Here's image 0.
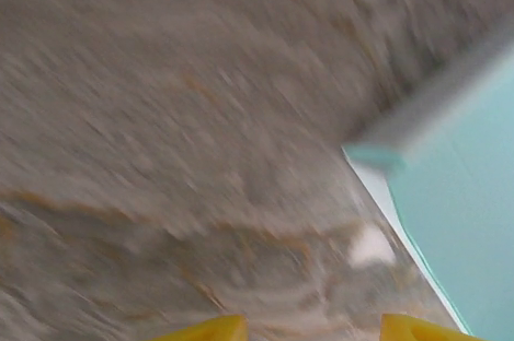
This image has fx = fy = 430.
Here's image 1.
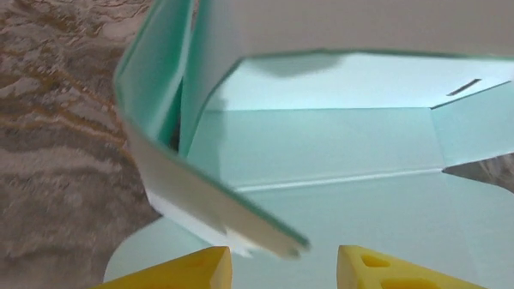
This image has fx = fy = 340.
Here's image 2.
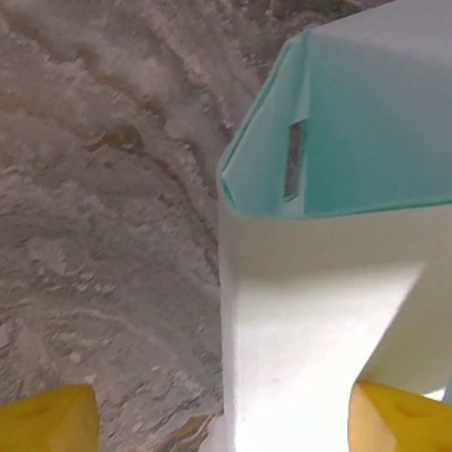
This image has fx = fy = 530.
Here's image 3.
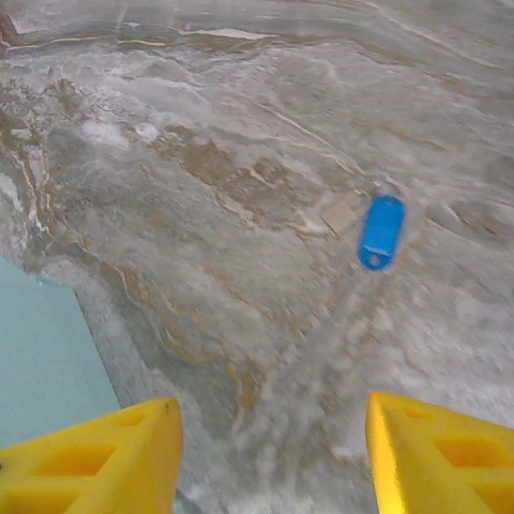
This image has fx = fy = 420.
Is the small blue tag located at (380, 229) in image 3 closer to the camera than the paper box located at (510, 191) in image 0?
nope
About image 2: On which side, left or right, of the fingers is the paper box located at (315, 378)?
right
